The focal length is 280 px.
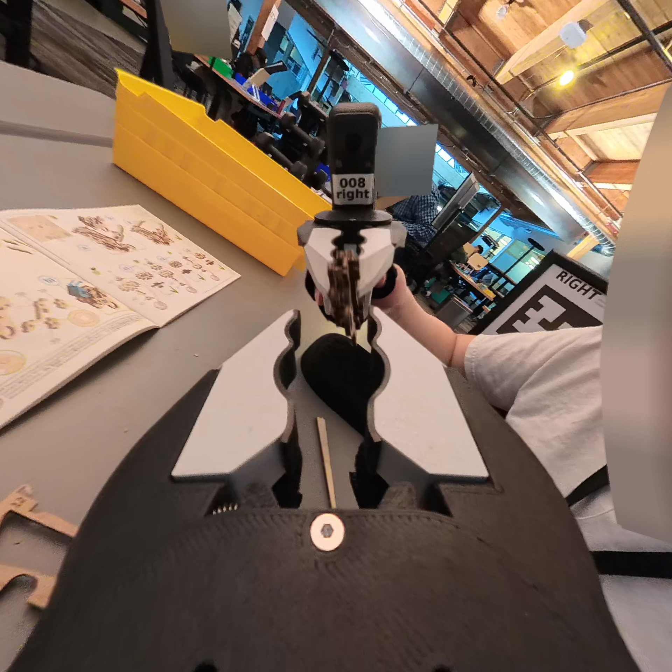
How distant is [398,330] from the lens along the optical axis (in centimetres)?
11.4

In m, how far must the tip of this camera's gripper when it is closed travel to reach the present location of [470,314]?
4.548

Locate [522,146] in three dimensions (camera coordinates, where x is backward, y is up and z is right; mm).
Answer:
(-4659, 3126, 3086)

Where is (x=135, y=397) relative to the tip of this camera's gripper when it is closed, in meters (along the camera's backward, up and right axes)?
(-0.028, -0.054, -0.128)

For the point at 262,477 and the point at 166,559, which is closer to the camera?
the point at 166,559

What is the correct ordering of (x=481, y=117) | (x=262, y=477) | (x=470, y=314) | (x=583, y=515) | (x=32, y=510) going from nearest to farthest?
(x=262, y=477) → (x=32, y=510) → (x=583, y=515) → (x=470, y=314) → (x=481, y=117)

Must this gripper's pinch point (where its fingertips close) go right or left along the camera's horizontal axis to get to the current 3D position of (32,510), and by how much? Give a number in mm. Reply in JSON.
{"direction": "left", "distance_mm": 128}

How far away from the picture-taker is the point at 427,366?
9.4 cm

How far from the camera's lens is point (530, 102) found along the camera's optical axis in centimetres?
452.3

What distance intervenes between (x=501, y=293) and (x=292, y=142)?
4929 mm

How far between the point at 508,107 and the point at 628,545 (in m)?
6.340

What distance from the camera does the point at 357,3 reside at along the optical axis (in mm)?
4242

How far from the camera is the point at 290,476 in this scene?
0.668 ft

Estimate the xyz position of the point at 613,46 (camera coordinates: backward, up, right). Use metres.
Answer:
(-3.095, 3.183, 3.041)

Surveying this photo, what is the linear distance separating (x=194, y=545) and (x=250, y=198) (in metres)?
0.405

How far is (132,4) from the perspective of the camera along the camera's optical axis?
1.561 meters

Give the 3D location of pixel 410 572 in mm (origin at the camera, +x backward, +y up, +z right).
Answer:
(-45, -38, 12)

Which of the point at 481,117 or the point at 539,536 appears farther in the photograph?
the point at 481,117

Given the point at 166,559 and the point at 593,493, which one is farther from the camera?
the point at 593,493

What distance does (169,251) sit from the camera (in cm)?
31.1

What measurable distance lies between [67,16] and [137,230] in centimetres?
662.6

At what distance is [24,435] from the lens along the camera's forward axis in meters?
0.137

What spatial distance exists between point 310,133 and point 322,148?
87mm

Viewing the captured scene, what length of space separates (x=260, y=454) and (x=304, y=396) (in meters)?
0.212

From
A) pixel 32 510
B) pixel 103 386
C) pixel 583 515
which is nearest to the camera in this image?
pixel 32 510

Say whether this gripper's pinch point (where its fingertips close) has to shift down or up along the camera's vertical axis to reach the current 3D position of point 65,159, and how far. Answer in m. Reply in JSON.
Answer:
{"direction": "up", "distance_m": 0.185}

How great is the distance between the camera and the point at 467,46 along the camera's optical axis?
13.989ft
